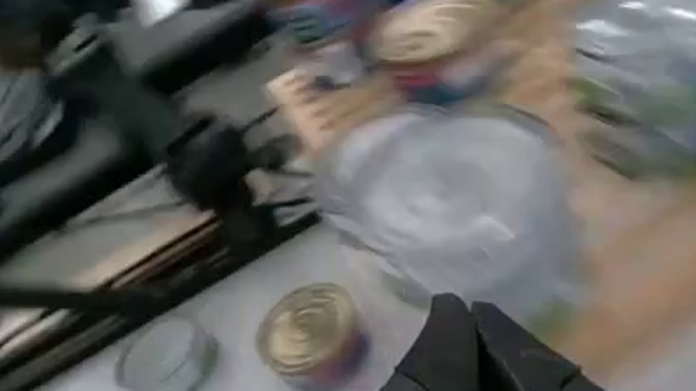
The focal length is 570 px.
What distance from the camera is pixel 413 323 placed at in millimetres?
480

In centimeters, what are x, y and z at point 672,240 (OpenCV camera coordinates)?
(14.0, 1.9, 23.0)

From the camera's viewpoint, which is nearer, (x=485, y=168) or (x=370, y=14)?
(x=485, y=168)

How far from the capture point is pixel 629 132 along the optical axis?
23.9 centimetres

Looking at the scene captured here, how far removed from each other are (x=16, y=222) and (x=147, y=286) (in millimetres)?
348

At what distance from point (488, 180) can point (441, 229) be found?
0.028 m

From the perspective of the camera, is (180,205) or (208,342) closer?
(208,342)

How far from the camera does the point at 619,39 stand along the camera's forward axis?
23.9 cm

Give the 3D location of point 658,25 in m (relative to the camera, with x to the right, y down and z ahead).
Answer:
(0.133, -0.073, 0.233)

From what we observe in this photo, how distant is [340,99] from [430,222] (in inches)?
10.39

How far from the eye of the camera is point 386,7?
41.7cm

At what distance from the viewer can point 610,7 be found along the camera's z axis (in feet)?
0.855

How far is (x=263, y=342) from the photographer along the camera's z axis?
48.0 cm

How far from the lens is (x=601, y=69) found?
0.238m

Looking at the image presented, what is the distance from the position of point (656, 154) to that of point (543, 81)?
0.455 ft

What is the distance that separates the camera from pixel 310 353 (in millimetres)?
447

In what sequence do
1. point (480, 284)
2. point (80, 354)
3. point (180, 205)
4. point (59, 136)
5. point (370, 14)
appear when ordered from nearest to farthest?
point (480, 284), point (370, 14), point (80, 354), point (180, 205), point (59, 136)

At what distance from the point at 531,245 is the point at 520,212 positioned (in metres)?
0.012

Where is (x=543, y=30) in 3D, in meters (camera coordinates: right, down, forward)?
(0.143, -0.120, 0.407)

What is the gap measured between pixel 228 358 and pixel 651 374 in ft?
1.213

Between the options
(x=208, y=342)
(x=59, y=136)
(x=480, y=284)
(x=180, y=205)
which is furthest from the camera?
(x=59, y=136)

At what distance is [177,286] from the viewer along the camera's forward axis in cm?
62.7

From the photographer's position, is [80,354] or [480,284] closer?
[480,284]
